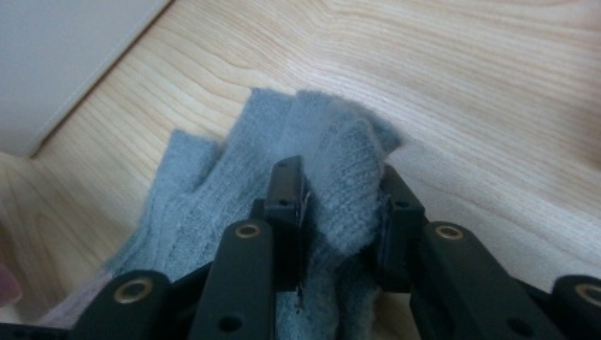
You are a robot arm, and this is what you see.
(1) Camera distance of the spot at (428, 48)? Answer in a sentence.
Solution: It's about 133 mm away.
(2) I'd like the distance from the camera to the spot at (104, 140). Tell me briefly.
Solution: About 171 mm.
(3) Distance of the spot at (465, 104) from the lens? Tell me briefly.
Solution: Maybe 120 mm.
